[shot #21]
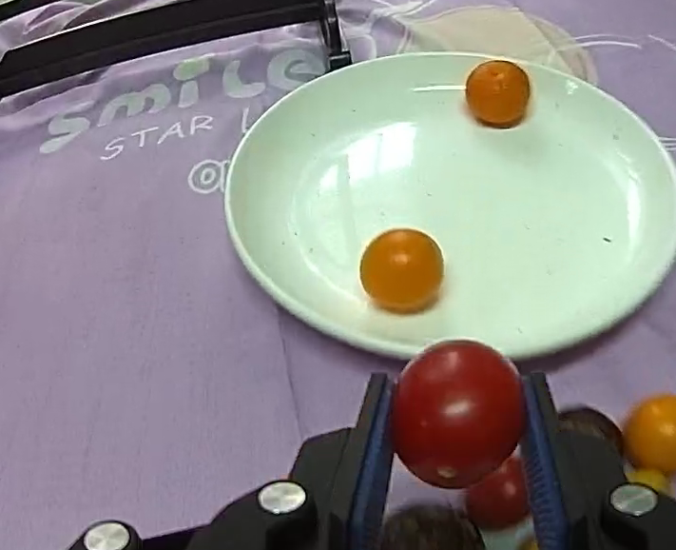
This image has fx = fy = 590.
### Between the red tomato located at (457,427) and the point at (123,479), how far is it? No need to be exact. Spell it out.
Eight inches

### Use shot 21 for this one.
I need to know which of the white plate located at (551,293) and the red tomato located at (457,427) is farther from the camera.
The white plate

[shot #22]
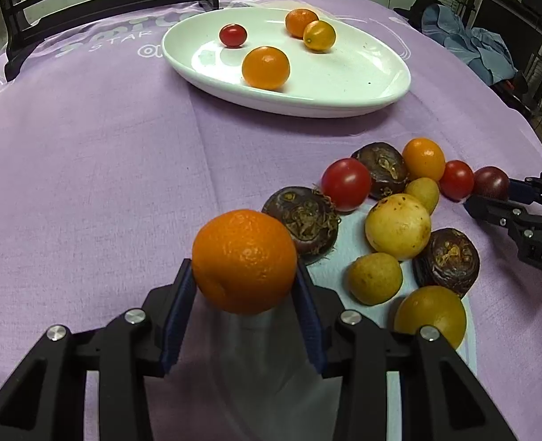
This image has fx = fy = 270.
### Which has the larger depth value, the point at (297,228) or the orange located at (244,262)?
The point at (297,228)

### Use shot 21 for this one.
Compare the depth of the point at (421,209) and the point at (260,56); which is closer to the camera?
The point at (421,209)

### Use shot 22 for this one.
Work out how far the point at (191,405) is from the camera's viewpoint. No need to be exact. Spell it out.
Four inches

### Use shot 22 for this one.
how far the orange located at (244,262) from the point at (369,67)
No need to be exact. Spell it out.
Eleven inches

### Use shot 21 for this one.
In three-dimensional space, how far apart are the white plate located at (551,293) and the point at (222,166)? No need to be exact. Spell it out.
Nine inches

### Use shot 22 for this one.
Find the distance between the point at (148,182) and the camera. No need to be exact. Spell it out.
Six inches

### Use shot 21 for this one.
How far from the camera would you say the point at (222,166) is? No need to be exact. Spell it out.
Fifteen inches

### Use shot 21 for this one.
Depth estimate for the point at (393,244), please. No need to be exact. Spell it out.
Eleven inches

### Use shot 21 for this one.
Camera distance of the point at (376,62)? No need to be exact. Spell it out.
Fifteen inches

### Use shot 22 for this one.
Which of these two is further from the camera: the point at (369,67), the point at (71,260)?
The point at (369,67)

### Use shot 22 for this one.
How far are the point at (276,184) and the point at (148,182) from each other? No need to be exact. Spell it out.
Three inches

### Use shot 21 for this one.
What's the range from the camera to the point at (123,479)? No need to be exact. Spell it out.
Ten inches

